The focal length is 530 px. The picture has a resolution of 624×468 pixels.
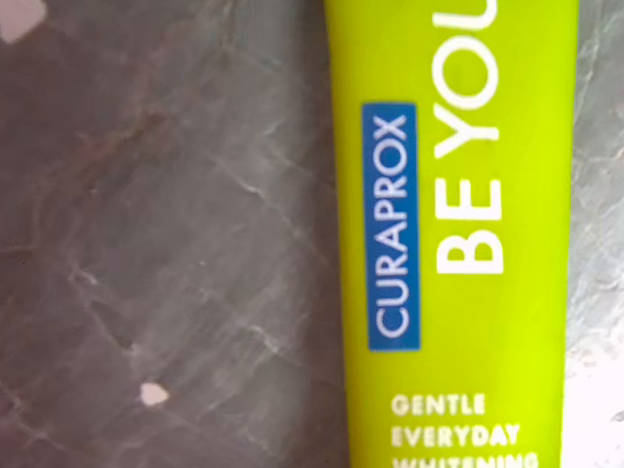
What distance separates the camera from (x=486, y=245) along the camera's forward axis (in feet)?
0.231

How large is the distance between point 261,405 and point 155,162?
4.4 centimetres

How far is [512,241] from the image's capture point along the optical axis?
0.231ft

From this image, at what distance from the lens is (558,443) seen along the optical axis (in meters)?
0.070

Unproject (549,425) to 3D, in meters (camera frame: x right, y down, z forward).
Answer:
(0.033, 0.025, 0.068)

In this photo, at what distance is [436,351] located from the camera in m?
0.069

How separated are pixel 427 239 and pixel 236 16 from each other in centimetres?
5.4

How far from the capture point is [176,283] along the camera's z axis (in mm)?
104

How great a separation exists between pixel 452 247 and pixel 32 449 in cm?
8.5

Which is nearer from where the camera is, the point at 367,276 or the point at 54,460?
the point at 367,276

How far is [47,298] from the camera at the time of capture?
109 millimetres

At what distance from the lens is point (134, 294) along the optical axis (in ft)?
0.347

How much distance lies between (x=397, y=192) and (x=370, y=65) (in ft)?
0.057

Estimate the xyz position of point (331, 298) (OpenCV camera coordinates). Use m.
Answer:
(0.004, 0.011, 0.099)

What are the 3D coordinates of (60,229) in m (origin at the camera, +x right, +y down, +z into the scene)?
(-0.041, 0.000, 0.108)

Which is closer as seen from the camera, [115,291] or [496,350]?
[496,350]

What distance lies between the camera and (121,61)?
4.20 inches

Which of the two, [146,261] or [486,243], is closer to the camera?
[486,243]

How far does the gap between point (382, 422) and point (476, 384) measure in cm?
1.4

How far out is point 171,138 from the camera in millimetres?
105
